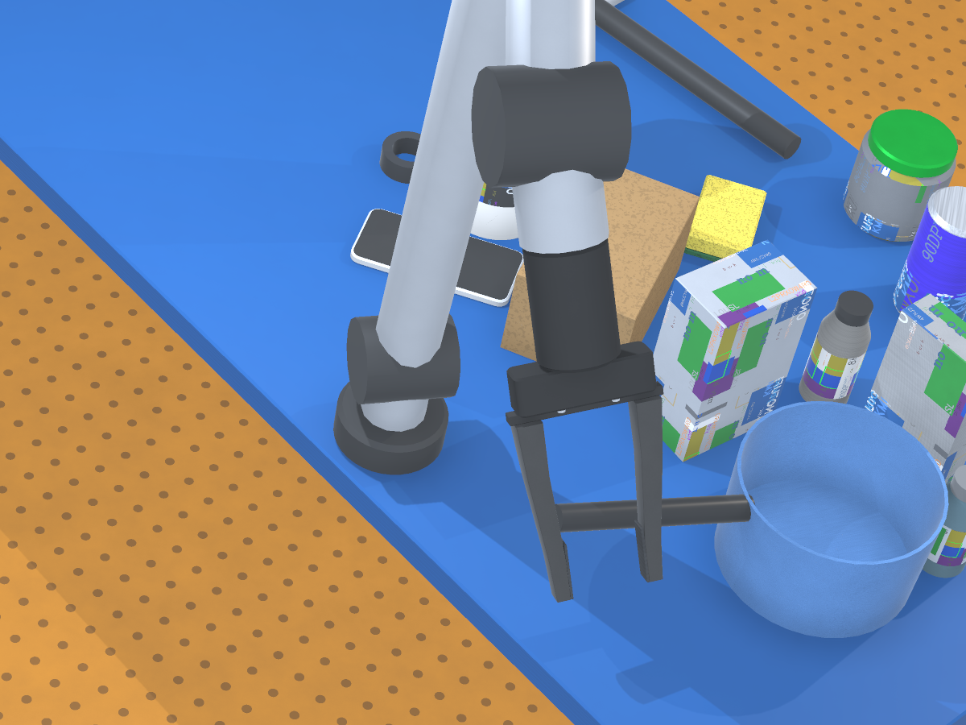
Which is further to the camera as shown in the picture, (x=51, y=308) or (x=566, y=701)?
(x=51, y=308)

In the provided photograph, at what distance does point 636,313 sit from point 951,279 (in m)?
0.310

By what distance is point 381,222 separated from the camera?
89.48 inches

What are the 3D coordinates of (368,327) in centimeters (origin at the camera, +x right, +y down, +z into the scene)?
(-9.0, -2.7, 201.2)

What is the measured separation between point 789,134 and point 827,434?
417 mm

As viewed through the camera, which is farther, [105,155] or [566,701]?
[105,155]

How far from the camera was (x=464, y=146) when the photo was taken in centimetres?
181.1

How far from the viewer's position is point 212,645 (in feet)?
8.826

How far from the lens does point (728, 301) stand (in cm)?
204.6

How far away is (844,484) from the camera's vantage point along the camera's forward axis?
2135 millimetres

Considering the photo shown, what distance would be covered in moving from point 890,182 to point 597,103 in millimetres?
908

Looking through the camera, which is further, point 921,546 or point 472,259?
point 472,259

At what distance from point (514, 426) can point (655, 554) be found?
127 mm

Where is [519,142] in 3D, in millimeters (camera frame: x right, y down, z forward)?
(21, -124, 1451)

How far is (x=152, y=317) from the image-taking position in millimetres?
3006

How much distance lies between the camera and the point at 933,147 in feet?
7.627

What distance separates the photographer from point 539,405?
1529mm
